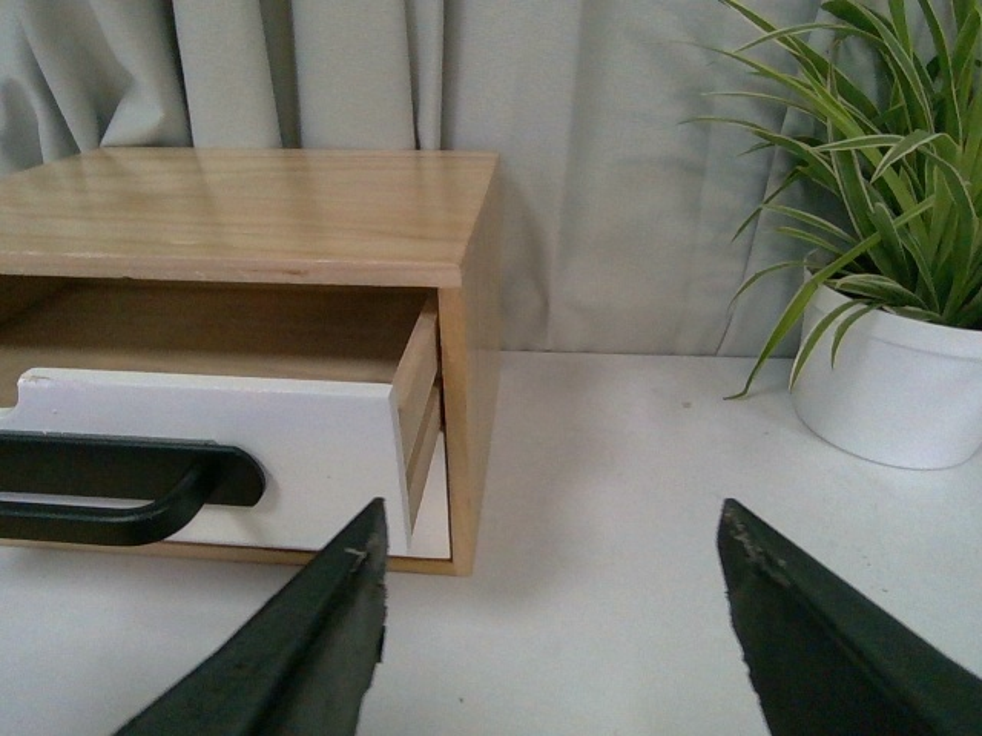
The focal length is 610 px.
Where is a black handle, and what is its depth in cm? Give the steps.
Position in the image: (56, 463)
Endpoints: (128, 545), (133, 440)
Size in pixels = sqrt((133 - 128)**2 + (545 - 440)**2) = 105 px
Physical size ~ 3.8 cm
Distance = focal length * physical size / size in pixels = 610 * 3.8 / 105 = 22.1 cm
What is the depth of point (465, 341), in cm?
29.8
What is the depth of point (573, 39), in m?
0.469
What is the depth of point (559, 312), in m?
0.611
